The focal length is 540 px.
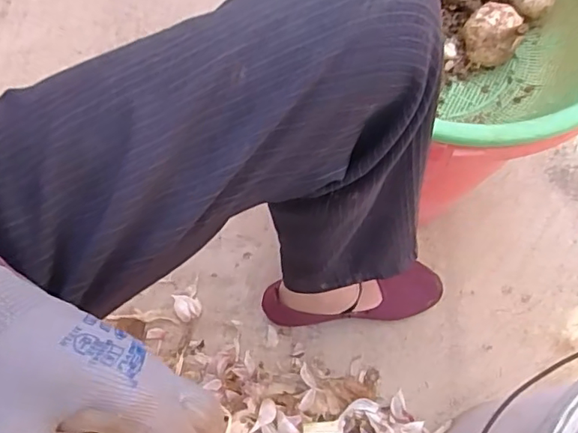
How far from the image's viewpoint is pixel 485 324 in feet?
2.44

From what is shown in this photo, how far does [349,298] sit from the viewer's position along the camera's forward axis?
64.3 centimetres

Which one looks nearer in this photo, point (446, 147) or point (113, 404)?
point (113, 404)

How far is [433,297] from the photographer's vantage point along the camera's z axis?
27.88 inches

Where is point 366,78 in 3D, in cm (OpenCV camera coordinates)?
(4.1, -7.3, 29.1)

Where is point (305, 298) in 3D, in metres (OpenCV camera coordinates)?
(0.019, 0.099, 0.637)

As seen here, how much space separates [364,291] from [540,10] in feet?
1.20

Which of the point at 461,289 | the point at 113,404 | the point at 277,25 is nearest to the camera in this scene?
the point at 113,404

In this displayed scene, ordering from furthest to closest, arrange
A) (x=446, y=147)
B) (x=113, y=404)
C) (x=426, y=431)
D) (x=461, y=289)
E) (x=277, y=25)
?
(x=461, y=289) > (x=426, y=431) > (x=446, y=147) > (x=277, y=25) > (x=113, y=404)

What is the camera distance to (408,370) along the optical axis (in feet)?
2.33

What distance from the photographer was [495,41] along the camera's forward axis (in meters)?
0.57

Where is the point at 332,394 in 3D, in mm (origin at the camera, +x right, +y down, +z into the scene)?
(54, 223, 662)

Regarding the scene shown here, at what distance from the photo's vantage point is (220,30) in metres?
0.29

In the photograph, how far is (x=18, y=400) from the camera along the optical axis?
18.7 centimetres

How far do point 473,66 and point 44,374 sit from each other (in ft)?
1.79

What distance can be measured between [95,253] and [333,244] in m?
0.23

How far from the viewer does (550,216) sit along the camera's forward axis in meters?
0.81

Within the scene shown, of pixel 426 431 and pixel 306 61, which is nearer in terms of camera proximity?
pixel 306 61

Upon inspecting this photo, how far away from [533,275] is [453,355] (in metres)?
0.17

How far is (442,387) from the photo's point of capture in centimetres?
70.5

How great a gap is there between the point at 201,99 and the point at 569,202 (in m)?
0.71

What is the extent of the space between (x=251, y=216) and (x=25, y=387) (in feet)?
1.89

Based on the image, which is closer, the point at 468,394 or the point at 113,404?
the point at 113,404
